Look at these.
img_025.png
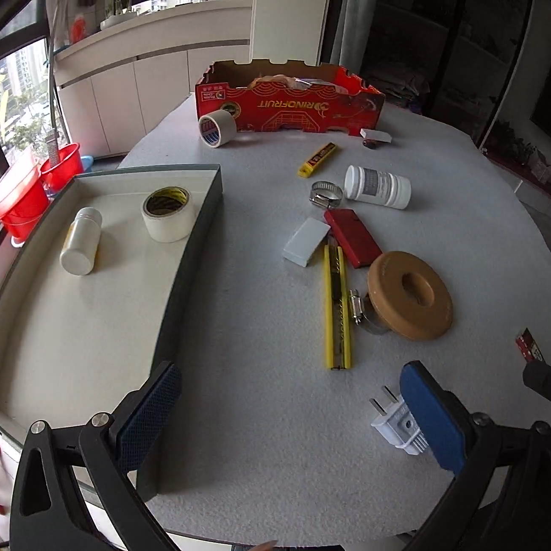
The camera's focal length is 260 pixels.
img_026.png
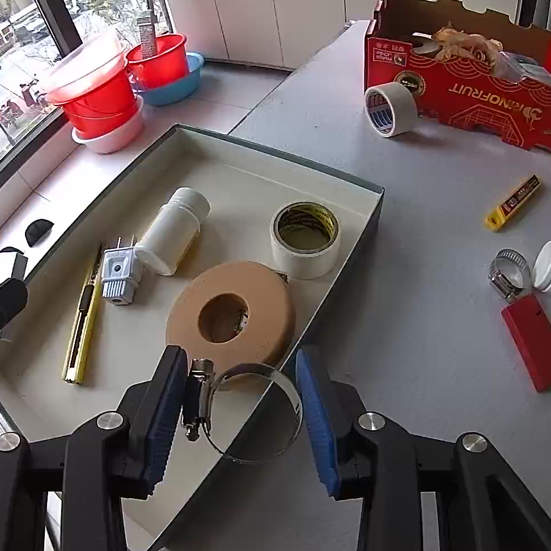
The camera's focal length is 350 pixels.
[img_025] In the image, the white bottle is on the left.
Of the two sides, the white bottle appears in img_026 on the left.
